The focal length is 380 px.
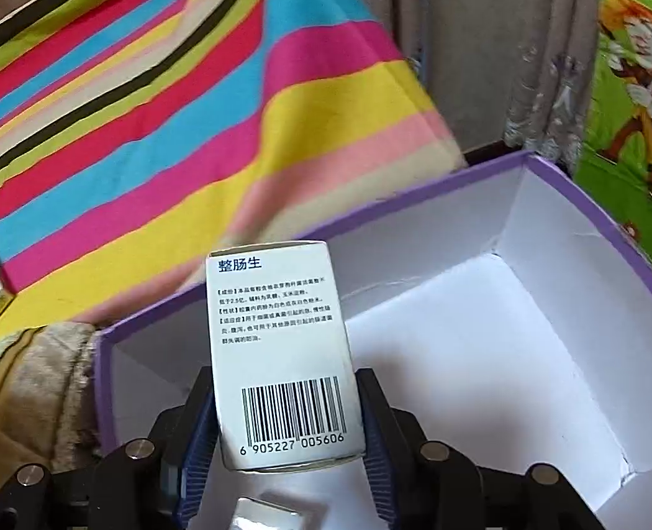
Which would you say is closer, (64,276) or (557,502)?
(557,502)

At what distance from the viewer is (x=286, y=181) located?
20.6 cm

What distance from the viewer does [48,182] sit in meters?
0.277

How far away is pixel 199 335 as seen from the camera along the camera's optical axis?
0.220 m

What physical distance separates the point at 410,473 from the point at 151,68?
457mm

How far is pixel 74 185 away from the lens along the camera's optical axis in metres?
0.267

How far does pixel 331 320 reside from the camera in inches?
4.42

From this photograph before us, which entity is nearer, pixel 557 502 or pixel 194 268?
pixel 557 502

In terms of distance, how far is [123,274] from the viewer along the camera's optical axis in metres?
0.210

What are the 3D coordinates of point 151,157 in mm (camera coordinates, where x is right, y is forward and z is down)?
(-133, 266, -84)

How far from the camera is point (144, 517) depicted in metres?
0.056

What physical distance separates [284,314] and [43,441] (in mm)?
132

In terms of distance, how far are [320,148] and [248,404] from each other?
0.163m

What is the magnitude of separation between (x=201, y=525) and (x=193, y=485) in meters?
0.168

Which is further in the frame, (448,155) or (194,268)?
(448,155)

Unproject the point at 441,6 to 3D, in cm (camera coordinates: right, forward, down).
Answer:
(23.5, 59.5, -49.4)

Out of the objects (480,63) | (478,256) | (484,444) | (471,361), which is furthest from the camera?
(480,63)

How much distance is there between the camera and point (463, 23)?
64.4 cm

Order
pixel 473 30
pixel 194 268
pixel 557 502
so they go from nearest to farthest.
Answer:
pixel 557 502
pixel 194 268
pixel 473 30

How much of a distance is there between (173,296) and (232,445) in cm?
11.7

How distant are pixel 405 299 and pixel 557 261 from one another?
0.126m

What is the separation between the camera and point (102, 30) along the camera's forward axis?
461 millimetres

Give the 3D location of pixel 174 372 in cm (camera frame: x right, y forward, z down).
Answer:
(-10.0, 23.5, 7.2)
